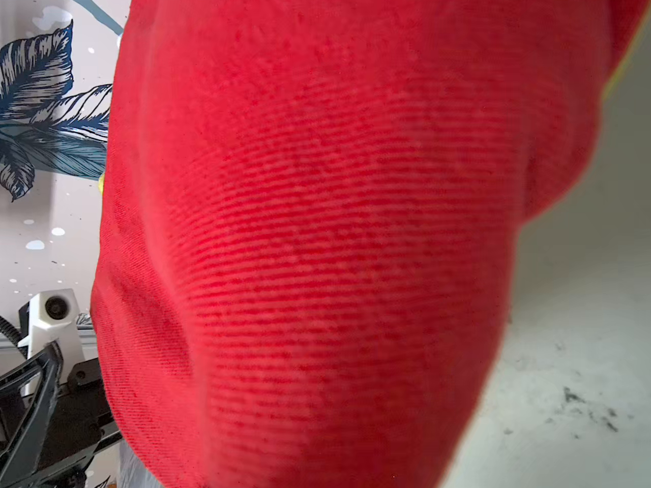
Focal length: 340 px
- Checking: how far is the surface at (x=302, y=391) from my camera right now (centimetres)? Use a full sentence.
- The surface at (x=302, y=391) has a depth from the camera of 6.3 centimetres.
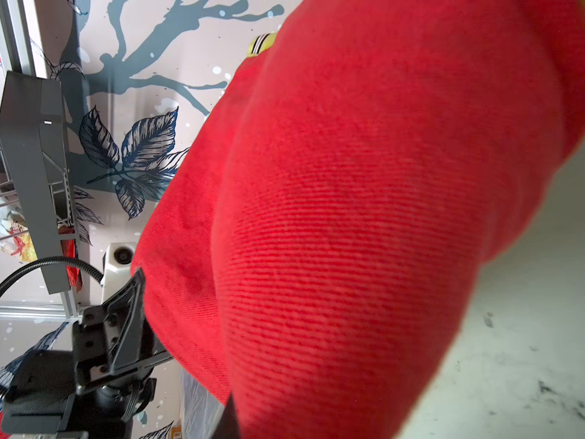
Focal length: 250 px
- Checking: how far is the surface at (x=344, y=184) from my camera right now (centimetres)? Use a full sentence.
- The surface at (x=344, y=184) has a depth from the camera of 6.5 centimetres.
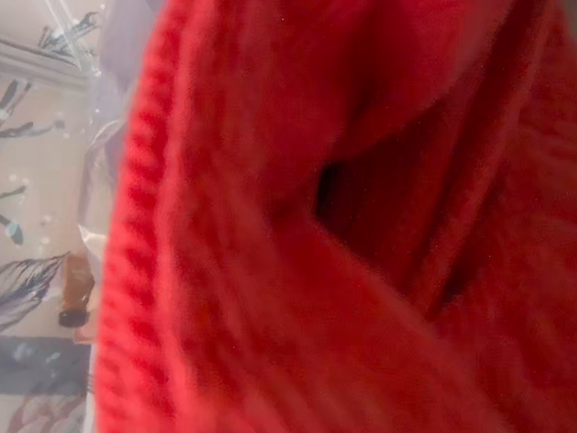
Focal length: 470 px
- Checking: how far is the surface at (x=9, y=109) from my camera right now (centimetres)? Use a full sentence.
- The surface at (x=9, y=109) has a depth from the camera of 78.0 centimetres.
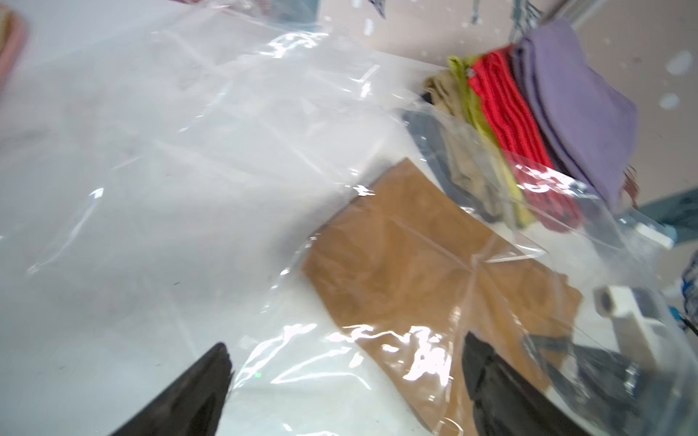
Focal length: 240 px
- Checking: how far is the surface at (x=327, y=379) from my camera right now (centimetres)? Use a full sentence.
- The surface at (x=327, y=379) has a depth from the camera of 25.1 centimetres.
